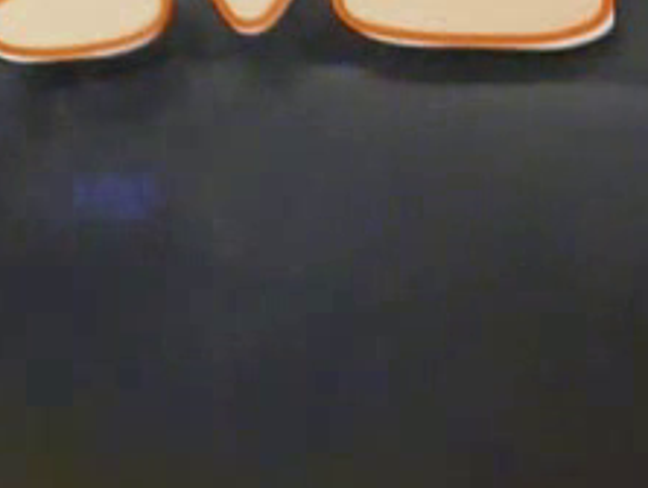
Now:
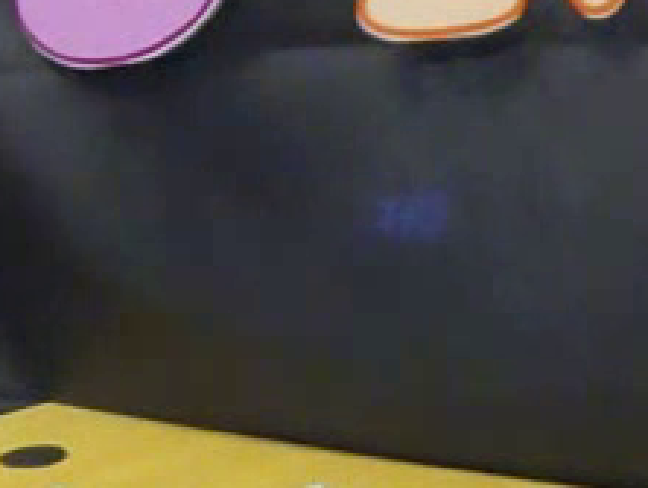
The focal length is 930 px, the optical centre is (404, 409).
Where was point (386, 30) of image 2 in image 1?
[10, 48]
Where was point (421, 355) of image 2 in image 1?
[52, 415]
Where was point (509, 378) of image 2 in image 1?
[148, 441]
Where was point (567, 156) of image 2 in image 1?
[206, 192]
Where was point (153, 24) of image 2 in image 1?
out of view
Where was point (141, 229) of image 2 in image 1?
out of view
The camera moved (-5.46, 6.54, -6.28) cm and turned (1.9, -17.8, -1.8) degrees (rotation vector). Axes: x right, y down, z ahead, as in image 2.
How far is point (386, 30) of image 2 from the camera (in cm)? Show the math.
In image 1: (10, 48)
Lens distortion: too large to triangulate
Estimated depth ≈ 60.9 cm
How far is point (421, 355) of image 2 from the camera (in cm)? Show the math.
In image 1: (52, 415)
Lens distortion: too large to triangulate
Estimated depth ≈ 68.2 cm
